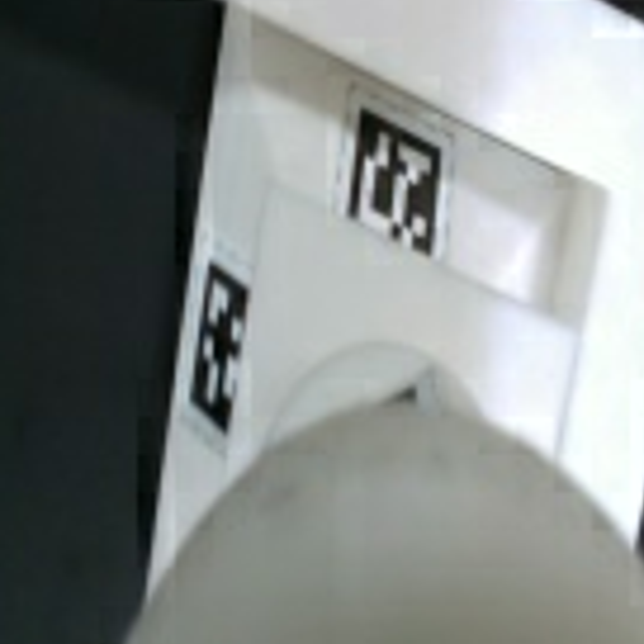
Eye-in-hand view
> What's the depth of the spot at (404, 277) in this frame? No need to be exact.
13cm
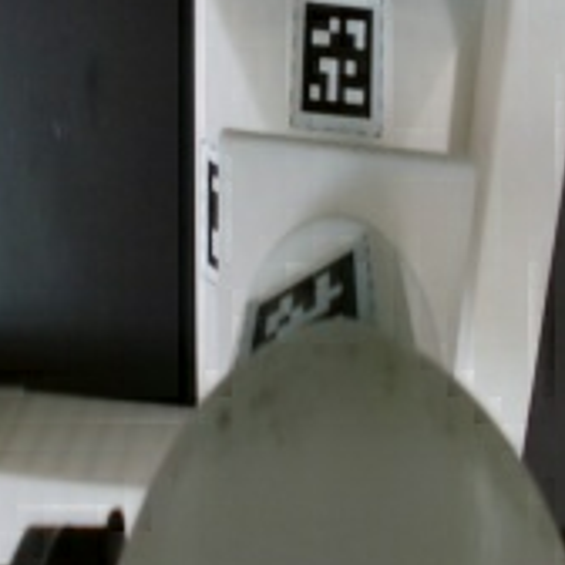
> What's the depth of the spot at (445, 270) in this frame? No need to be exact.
12cm
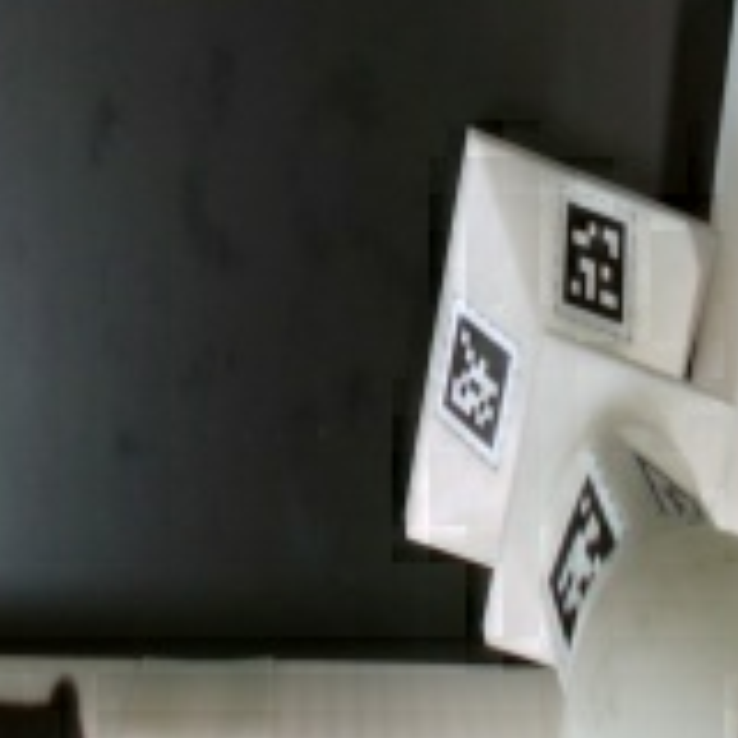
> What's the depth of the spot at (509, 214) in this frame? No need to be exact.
24cm
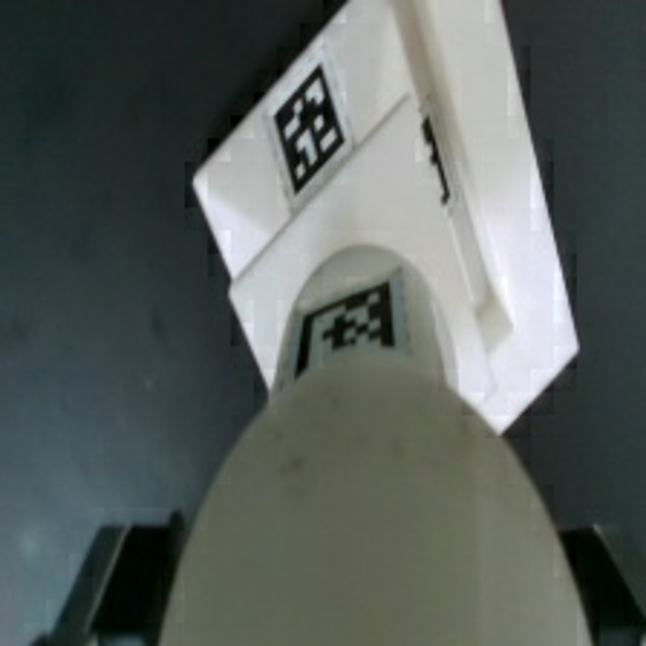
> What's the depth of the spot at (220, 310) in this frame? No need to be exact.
19cm
